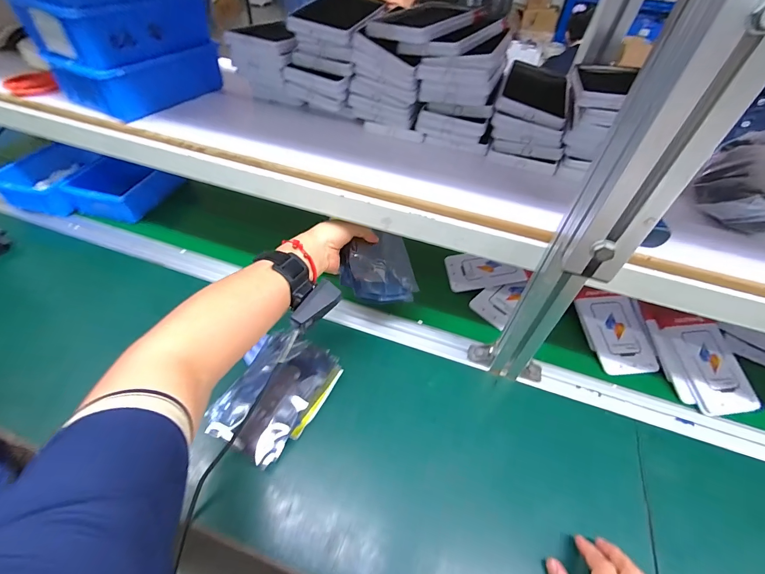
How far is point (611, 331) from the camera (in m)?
0.557
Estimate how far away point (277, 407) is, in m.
0.447
